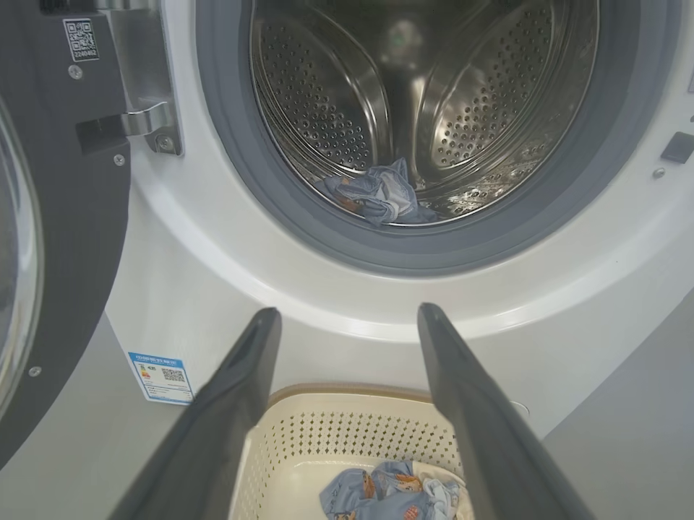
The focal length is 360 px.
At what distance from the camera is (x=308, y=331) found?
37.0cm

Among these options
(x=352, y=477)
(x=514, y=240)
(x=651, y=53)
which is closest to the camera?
(x=651, y=53)

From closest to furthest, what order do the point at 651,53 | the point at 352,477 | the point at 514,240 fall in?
the point at 651,53
the point at 514,240
the point at 352,477

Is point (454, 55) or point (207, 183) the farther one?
point (454, 55)

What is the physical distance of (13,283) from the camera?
8.01 inches

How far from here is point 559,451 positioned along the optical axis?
49.6cm

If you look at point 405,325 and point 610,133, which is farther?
point 405,325

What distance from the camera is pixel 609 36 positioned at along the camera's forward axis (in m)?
0.248

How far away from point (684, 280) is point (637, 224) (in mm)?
80

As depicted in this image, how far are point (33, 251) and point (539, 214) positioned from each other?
37.5 centimetres

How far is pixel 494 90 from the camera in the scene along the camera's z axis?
52.9 cm

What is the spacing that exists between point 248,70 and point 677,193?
0.360 m

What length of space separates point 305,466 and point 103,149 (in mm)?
412

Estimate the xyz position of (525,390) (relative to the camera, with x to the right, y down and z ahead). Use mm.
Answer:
(212, 155, 414)

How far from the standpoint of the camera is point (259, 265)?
35.0cm

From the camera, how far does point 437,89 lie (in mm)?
534

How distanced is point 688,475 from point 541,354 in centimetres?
40.4

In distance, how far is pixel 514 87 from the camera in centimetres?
52.1

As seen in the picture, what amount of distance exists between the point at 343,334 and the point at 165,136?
0.241 meters

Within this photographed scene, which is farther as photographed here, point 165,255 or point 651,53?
point 165,255

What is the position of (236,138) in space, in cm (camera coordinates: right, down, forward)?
(-9.0, -9.9, 28.6)

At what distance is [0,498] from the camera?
38.4cm

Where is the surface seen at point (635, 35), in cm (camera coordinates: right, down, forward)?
(19.7, -15.4, 22.2)
